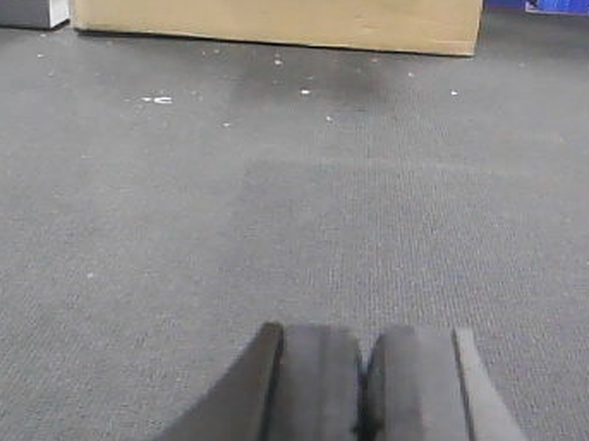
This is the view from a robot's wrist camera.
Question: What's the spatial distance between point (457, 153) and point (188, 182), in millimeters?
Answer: 212 mm or so.

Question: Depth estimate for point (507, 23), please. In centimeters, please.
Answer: Roughly 115.3 cm from the viewpoint.

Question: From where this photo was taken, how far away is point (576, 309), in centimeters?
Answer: The depth is 42.1 cm.

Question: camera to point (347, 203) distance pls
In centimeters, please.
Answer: Point (347, 203) sits about 53.4 cm away.

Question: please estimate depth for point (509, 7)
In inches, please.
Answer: About 49.8 in.

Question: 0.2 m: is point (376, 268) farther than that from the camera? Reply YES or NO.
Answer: YES

